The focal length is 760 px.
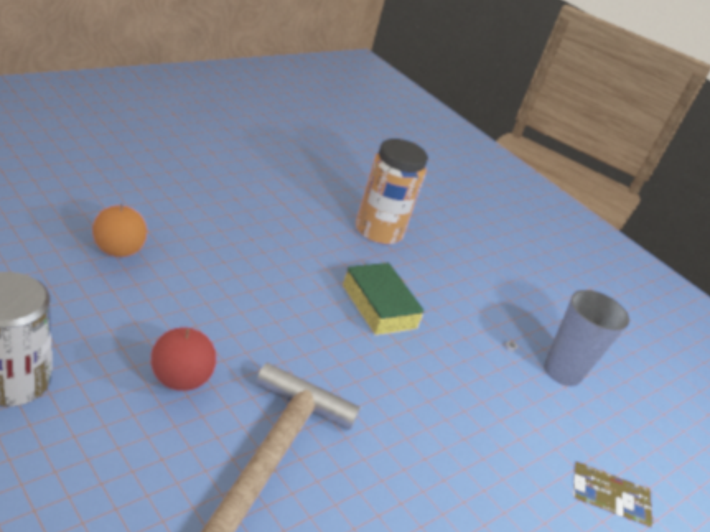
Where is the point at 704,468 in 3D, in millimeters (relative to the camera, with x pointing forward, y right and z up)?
(867, 399, -232)

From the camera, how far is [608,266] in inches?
46.15

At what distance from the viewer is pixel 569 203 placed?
1.304 m

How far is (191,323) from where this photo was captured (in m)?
0.849

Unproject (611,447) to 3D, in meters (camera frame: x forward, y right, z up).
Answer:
(0.857, 0.291, -0.205)

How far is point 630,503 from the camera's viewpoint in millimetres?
795

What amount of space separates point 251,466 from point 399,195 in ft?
1.502

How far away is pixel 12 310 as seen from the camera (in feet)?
2.125

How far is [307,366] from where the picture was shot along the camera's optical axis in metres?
0.840

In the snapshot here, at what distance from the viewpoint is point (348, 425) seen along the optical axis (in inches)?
30.22

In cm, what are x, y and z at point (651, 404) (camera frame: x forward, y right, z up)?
(93.5, 36.4, -17.0)

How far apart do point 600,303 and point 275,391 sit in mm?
406

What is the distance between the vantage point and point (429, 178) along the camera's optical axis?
49.32 inches

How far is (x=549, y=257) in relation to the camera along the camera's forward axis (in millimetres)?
1149
